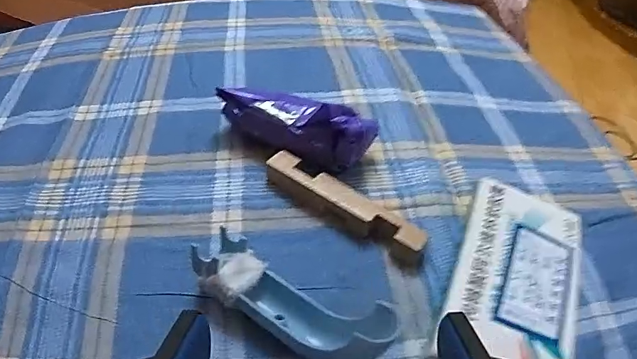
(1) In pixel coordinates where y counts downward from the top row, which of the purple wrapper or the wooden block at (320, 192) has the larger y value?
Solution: The wooden block.
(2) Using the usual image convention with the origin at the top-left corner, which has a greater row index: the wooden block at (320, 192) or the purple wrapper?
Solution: The wooden block.
